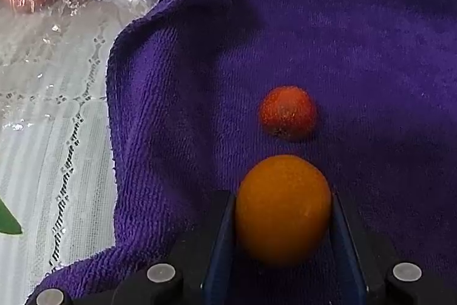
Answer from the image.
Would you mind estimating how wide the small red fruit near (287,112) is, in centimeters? 2.4 cm.
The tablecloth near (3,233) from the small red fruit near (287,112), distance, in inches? 5.1 in.
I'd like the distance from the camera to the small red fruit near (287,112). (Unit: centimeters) 15.0 cm.
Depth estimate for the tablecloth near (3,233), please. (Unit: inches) 4.5 in.
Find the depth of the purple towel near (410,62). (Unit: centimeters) 21.0 cm.
